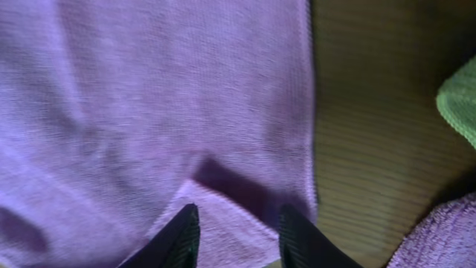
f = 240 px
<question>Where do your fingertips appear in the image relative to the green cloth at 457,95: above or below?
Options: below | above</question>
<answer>below</answer>
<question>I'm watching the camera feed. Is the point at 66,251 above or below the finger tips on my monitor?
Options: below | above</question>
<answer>below</answer>
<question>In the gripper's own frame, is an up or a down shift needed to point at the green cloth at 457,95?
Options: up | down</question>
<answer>up</answer>
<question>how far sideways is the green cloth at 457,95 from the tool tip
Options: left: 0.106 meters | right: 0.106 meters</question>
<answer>right: 0.106 meters</answer>
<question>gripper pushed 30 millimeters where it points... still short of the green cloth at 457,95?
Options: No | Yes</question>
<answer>Yes</answer>
